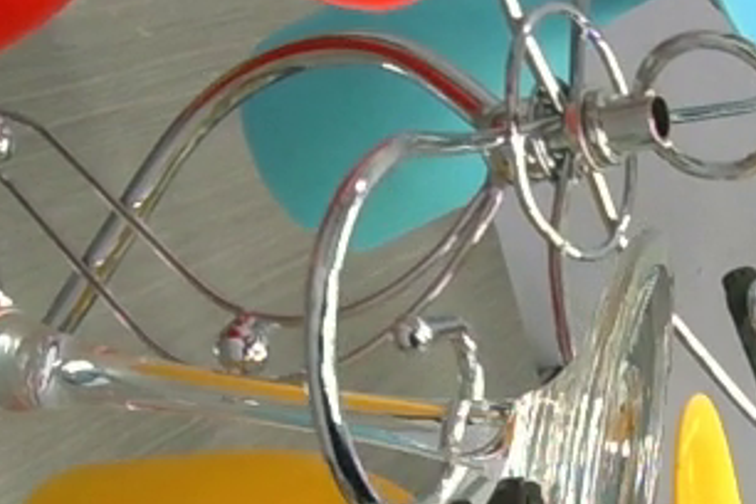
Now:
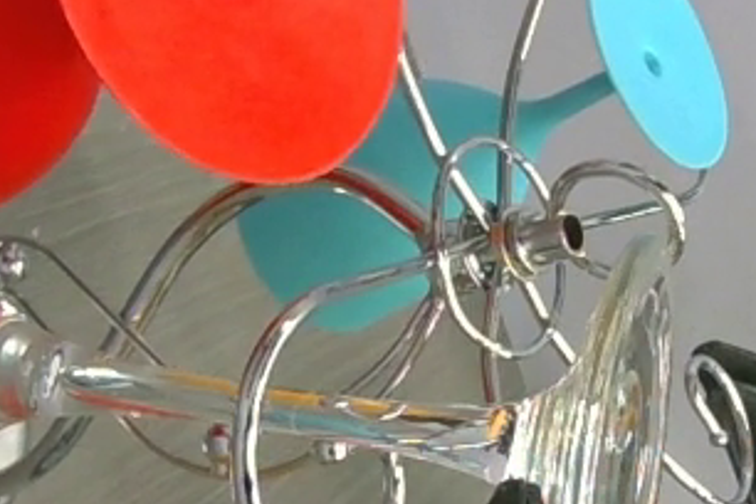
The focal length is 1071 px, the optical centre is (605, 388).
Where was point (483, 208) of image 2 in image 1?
[556, 86]
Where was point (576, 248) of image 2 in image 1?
[663, 135]
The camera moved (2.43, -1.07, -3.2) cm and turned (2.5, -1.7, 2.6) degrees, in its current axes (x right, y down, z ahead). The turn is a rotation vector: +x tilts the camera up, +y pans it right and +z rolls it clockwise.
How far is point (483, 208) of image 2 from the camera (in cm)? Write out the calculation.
Same point in image 1: (556, 86)
Lens distortion: small
With the camera's turn undone = (556, 86) rotated by (-2.5, 1.7, -2.6) degrees = (576, 138)
Shift in x = 576 - 483 = 93 px
Pixels from centre = 576 - 605 = -29 px
Depth = (focal length * move right - pixels from centre * move ahead) / shift = (1071 * 2.43 - (-29) * (-3.2)) / 93 = (2602.53 - 92.8) / 93 = 2509.73 / 93 = 27.0 cm
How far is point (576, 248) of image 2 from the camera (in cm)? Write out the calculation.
Same point in image 1: (663, 135)
Lens distortion: small
With the camera's turn undone = (663, 135) rotated by (-2.5, 1.7, -2.6) degrees = (684, 180)
Shift in x = 684 - 576 = 108 px
Pixels from centre = 684 - 605 = 79 px
Depth = (focal length * move right - pixels from centre * move ahead) / shift = (1071 * 2.43 - 79 * (-3.2)) / 108 = (2602.53 - (-252.8)) / 108 = 2855.33 / 108 = 26.4 cm
